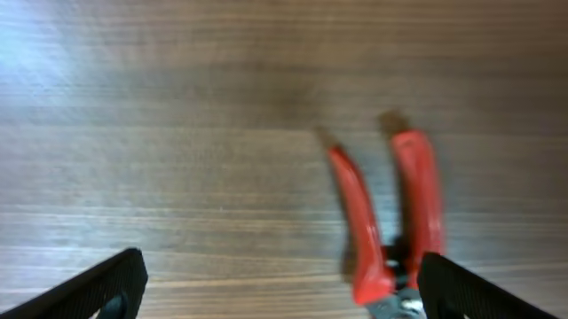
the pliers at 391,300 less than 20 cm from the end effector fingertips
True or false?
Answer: true
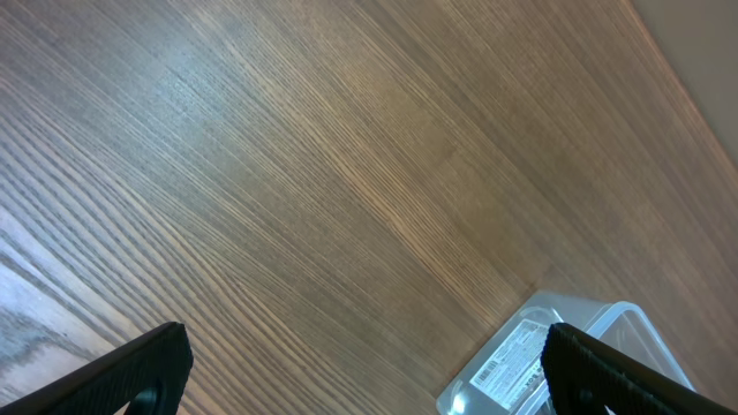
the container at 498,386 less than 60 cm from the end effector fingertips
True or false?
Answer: true
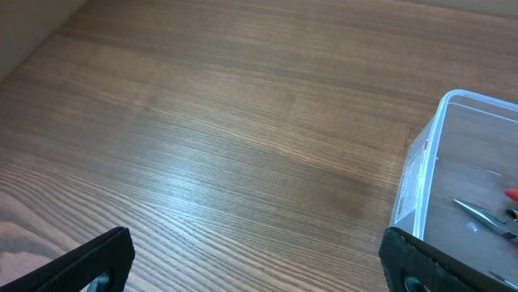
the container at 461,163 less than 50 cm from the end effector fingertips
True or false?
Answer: true
